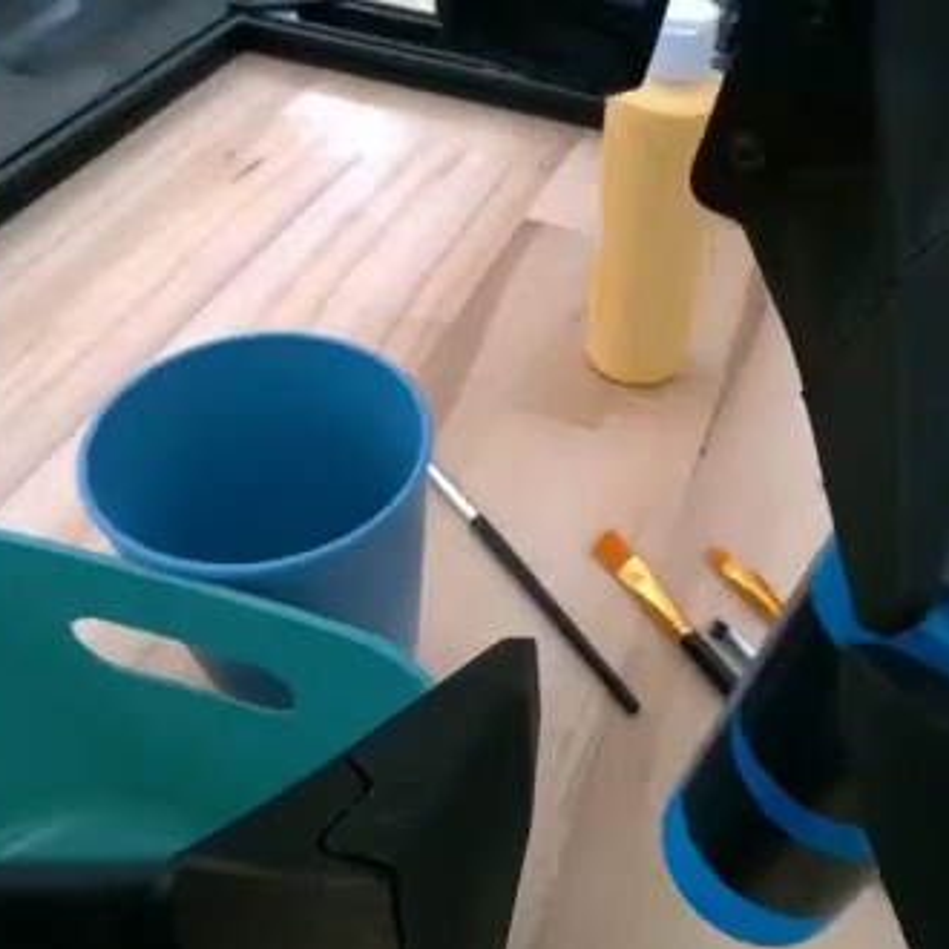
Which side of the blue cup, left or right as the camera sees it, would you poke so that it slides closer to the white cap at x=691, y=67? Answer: left
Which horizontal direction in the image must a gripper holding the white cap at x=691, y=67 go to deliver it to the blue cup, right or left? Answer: left
